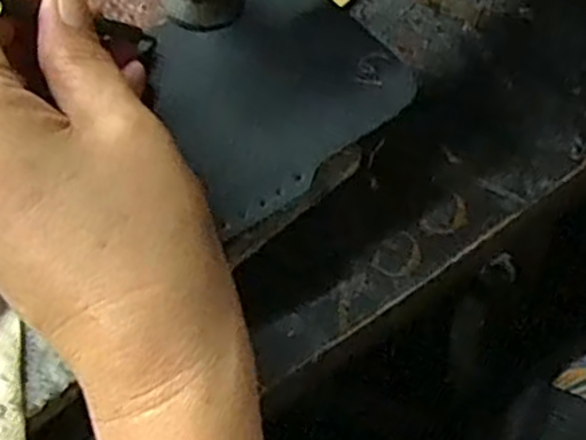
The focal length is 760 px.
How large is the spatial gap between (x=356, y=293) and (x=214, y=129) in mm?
79

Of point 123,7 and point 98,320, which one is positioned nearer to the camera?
point 98,320

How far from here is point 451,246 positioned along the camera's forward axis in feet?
0.942

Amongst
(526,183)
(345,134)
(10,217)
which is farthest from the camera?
(526,183)

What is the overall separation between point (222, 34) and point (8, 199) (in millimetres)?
119

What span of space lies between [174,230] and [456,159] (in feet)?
0.482

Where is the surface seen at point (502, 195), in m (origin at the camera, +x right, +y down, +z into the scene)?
(0.081, -0.009, 0.295)

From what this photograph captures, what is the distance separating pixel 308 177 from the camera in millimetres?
258

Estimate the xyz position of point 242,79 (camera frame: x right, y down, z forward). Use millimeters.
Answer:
(-18, -50, 269)

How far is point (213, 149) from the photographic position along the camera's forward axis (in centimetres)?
26.0

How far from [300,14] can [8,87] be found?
0.121m

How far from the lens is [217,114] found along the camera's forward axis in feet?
0.867

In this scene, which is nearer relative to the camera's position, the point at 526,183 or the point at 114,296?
the point at 114,296

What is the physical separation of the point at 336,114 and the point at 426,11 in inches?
3.64

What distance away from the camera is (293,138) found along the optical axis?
0.864 feet

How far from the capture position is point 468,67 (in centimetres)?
31.9

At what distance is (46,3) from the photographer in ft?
0.722

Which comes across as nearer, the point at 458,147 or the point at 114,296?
the point at 114,296

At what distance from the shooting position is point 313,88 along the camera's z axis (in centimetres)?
26.8

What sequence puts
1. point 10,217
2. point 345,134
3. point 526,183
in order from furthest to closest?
point 526,183 > point 345,134 > point 10,217

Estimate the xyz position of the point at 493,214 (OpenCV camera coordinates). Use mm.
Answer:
(76, -2, 292)

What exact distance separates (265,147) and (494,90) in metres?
0.110

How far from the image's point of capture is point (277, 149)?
262 millimetres
